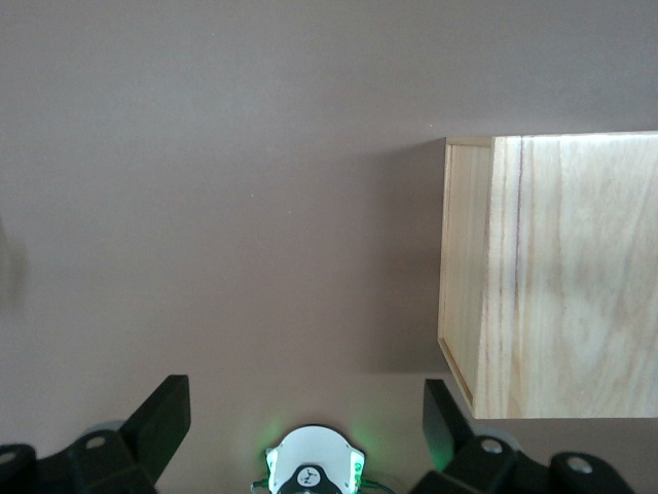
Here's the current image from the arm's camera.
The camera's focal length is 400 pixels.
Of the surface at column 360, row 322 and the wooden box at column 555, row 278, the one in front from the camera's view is the wooden box at column 555, row 278.
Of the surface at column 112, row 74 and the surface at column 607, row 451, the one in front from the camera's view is the surface at column 112, row 74.
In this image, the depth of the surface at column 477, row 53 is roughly 580 mm.
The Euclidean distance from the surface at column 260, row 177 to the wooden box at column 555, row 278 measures 440 mm.
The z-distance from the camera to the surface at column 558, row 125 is 601 mm.
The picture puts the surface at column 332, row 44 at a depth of 584 mm.
